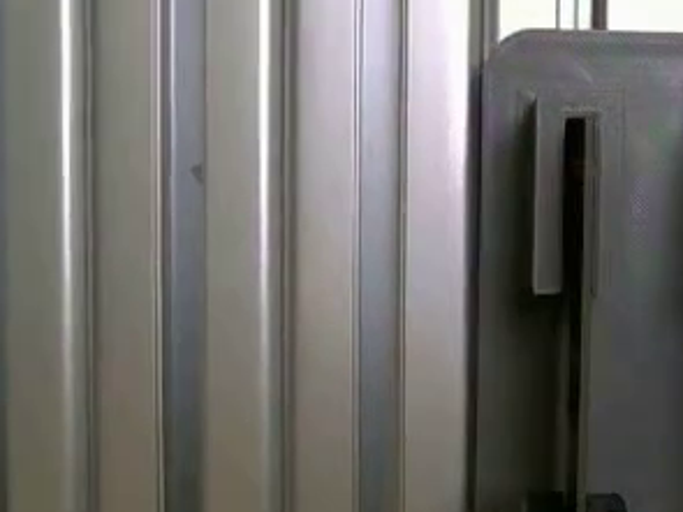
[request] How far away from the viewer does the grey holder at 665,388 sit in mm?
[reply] Around 170 millimetres
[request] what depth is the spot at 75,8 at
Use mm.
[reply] Around 196 millimetres
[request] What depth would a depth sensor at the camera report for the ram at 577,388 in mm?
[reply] Around 166 millimetres
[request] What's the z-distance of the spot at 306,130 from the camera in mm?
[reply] Around 189 millimetres
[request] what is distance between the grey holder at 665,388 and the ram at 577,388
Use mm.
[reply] Around 19 millimetres
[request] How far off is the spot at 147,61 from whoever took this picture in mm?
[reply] Around 193 millimetres
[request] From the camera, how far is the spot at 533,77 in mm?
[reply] Around 174 millimetres
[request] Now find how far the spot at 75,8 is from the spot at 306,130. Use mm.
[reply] Around 53 millimetres
